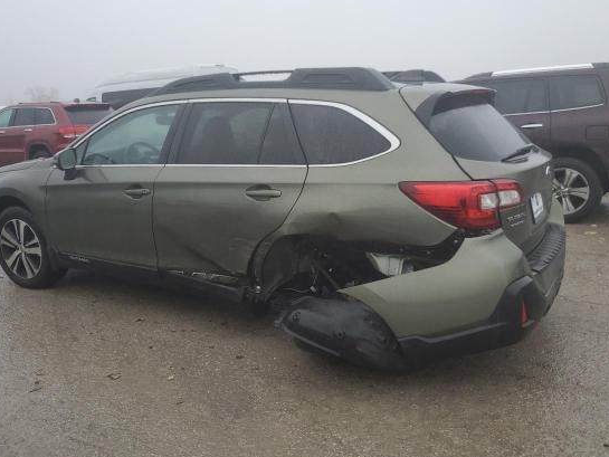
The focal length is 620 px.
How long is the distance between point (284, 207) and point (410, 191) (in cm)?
76

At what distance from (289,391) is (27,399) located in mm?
1432

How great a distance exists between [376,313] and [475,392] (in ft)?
2.30

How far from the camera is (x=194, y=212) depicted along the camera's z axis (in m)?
3.96

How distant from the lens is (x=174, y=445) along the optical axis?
115 inches

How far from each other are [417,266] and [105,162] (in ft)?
8.40

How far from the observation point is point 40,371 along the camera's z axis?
3.69 m

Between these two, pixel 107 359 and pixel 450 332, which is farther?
pixel 107 359

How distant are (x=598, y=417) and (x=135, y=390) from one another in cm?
240

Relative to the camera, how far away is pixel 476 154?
3306mm

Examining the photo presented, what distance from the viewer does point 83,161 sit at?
4.72 meters

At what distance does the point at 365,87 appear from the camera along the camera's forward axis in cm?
360

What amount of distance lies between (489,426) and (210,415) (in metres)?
1.38

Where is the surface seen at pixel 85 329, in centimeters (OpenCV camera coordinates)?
(-155, 71, 436)

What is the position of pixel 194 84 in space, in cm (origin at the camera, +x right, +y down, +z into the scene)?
(-76, -100, 428)

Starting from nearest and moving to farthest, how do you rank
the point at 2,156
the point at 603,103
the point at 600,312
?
the point at 600,312
the point at 603,103
the point at 2,156

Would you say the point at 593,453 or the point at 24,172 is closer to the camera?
the point at 593,453

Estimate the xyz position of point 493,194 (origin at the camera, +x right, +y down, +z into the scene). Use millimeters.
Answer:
(948, -169, 3136)

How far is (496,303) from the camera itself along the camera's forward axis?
10.0ft

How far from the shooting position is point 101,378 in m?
3.59

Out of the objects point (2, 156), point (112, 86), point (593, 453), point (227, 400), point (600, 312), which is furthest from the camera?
point (112, 86)

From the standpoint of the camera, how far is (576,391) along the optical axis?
3.32 m

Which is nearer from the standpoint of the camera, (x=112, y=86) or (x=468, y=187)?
(x=468, y=187)
